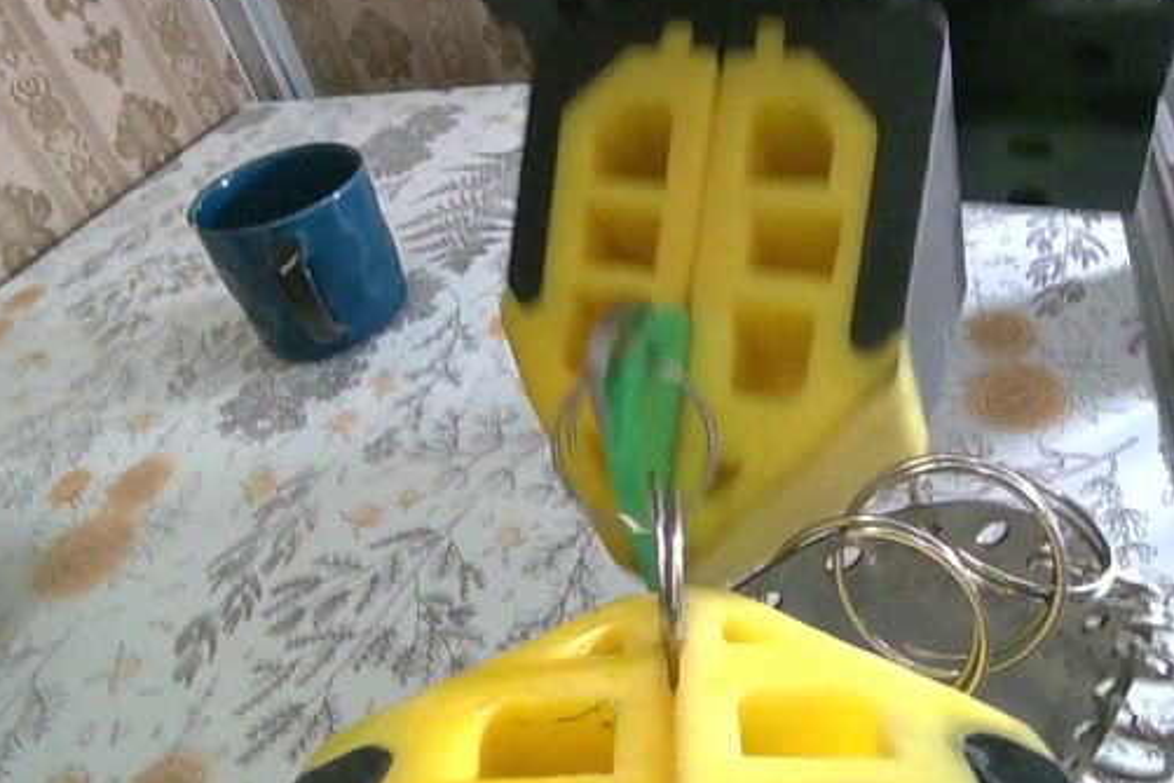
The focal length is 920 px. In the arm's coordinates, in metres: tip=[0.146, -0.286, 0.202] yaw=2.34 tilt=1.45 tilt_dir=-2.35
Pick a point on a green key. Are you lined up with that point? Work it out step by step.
Green key: pixel (647, 409)
Going straight down, the gripper lands: below the image
Offset right in the image ≈ 0.000 m
Offset up in the image ≈ 0.019 m
Image right, in the arm's axes = (cos(yaw), sin(yaw)) = (cos(2.34), sin(2.34)) = (-0.696, 0.718)
Image up, in the arm's axes = (-sin(yaw), cos(yaw)) = (-0.718, -0.696)
Move = offset right * image right + offset up * image up = 0.000 * (-0.696, 0.718) + 0.019 * (-0.718, -0.696) = (-0.014, -0.013) m
Goal = tip + move = (0.146, -0.286) + (-0.014, -0.013) = (0.132, -0.299) m
Distance to move = sqrt((-0.014)^2 + (-0.013)^2) = 0.019 m
Lined up (within 0.02 m)? 0.019 < 0.02, so yes
